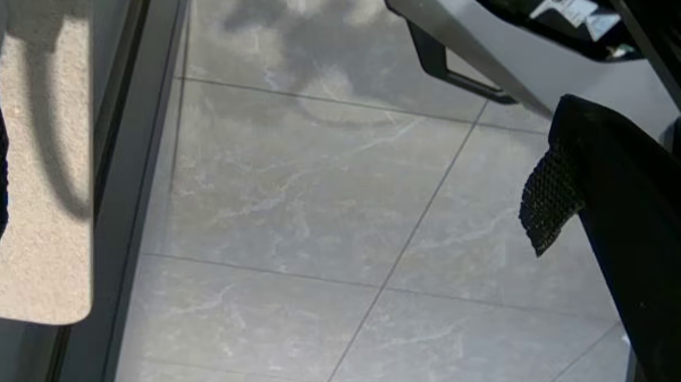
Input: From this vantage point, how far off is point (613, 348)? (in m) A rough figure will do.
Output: 1.9
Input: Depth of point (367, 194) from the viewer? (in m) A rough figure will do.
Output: 1.5
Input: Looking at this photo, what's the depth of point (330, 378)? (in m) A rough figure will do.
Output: 2.1
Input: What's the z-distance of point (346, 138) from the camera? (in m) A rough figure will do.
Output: 1.4
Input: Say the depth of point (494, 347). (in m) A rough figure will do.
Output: 1.9
